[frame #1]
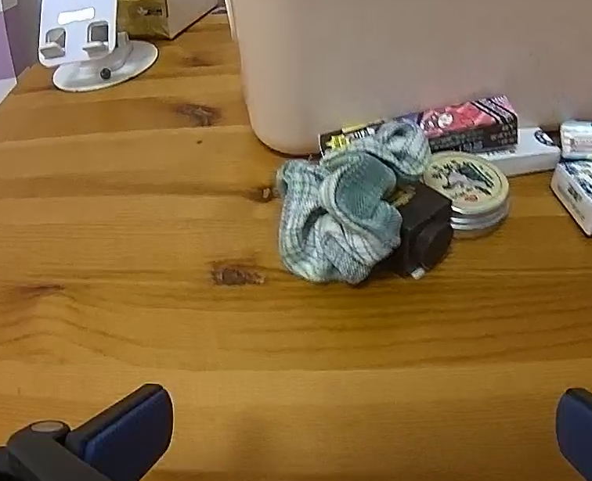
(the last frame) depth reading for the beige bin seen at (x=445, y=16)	27.7 cm.
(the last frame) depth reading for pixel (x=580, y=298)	25.4 cm.
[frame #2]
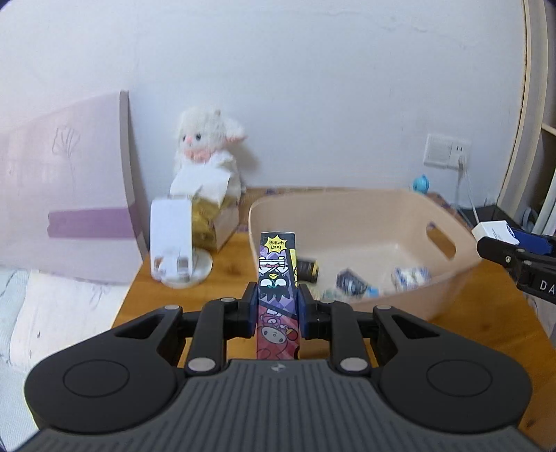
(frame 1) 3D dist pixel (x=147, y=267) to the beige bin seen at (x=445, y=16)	19.7 cm.
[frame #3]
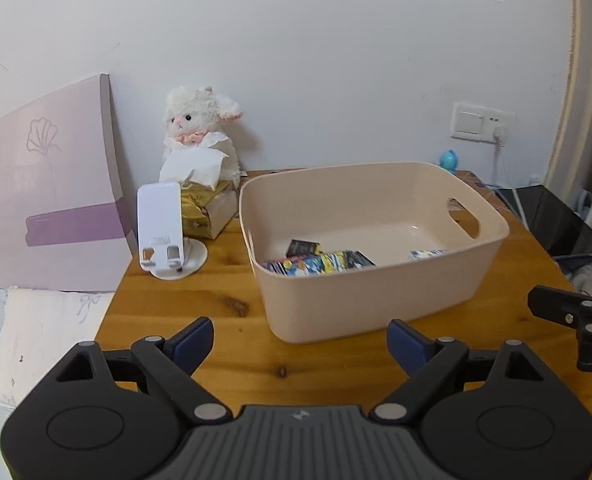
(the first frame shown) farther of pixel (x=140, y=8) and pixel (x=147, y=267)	Pixel (x=140, y=8).
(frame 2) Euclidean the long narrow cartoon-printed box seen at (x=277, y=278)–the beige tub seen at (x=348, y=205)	28.6 cm.
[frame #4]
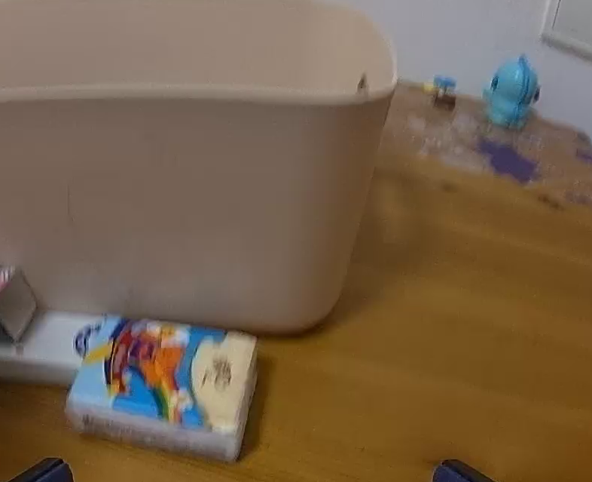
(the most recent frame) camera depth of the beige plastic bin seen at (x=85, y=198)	19.0 cm.
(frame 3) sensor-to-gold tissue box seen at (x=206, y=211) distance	44.8 cm.
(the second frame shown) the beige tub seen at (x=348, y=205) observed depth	39.7 cm.
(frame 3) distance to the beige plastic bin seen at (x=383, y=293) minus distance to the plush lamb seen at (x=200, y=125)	-23.9 cm.
